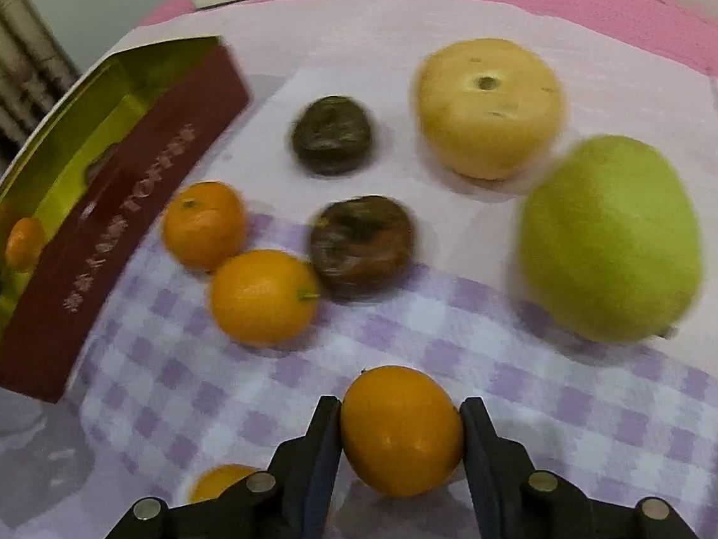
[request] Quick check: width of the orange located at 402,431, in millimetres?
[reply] Width-wise, the orange located at 402,431 comes in at 33 millimetres.
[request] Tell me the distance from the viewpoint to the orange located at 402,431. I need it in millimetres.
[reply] The orange located at 402,431 lies at roughly 97 millimetres from the camera.
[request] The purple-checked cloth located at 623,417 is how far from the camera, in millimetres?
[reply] The purple-checked cloth located at 623,417 has a depth from the camera of 120 millimetres.
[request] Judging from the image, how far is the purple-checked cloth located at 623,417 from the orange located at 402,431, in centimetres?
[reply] The Euclidean distance from the purple-checked cloth located at 623,417 to the orange located at 402,431 measures 8.3 centimetres.
